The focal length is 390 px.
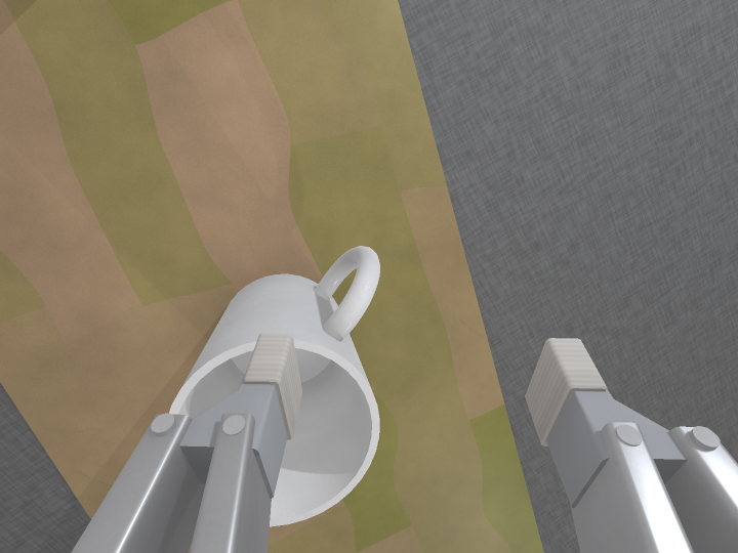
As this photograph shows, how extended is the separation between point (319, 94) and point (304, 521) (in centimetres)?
28.0

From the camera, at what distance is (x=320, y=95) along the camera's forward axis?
216mm

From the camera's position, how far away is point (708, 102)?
26.5 cm

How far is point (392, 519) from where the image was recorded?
0.940ft

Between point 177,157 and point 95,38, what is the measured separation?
0.065 m

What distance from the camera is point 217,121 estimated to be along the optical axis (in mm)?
209

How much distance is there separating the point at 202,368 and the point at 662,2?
0.335 meters

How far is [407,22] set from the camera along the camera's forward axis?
0.219 m

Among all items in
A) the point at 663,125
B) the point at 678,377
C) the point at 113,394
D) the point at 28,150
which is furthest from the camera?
the point at 678,377

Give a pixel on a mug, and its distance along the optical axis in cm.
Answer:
(328, 389), 22.0 cm

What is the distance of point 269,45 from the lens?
0.677 feet

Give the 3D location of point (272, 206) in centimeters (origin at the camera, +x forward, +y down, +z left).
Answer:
(22.4, -4.1, 5.6)

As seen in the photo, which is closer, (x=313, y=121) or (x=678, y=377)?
(x=313, y=121)

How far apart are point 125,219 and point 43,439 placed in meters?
0.141

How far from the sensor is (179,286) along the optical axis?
0.734ft

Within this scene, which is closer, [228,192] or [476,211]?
[228,192]

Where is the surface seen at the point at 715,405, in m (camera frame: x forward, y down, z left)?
(0.327, 0.108, -0.293)

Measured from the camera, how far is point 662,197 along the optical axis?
0.274 m
